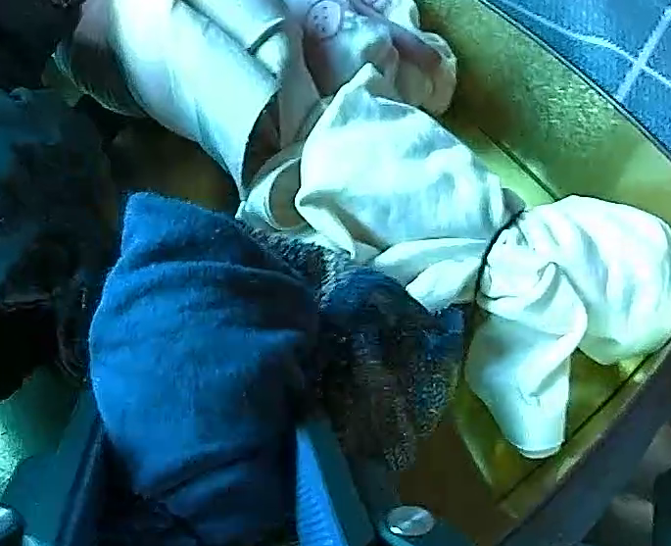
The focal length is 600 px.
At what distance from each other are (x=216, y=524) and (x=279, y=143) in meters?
0.104

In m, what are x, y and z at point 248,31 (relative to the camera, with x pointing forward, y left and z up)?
(0.159, 0.023, 0.068)

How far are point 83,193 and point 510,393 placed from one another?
120 millimetres

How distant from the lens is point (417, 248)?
152 mm

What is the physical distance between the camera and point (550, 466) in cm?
15.3

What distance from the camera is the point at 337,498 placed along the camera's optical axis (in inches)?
3.29

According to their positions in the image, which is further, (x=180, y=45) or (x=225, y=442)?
(x=180, y=45)

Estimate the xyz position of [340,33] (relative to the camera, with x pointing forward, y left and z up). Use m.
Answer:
(0.177, -0.004, 0.073)

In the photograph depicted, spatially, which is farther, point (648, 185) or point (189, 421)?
point (648, 185)

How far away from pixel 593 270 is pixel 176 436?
11.2 cm

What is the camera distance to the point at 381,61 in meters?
0.181

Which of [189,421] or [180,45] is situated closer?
[189,421]

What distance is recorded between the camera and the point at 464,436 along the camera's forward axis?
158 millimetres

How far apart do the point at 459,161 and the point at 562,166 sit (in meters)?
0.068

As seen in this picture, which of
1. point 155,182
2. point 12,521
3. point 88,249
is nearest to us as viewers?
point 12,521

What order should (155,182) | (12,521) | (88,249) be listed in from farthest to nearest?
(155,182)
(88,249)
(12,521)

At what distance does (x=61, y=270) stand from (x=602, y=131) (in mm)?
169

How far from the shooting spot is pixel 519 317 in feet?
0.486

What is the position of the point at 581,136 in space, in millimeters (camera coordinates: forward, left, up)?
(192, -86, 44)

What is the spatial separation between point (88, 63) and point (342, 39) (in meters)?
0.084

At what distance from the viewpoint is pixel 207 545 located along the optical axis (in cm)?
9.6

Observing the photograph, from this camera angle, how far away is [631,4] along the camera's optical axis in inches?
11.14

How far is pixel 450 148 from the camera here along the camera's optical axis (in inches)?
6.26
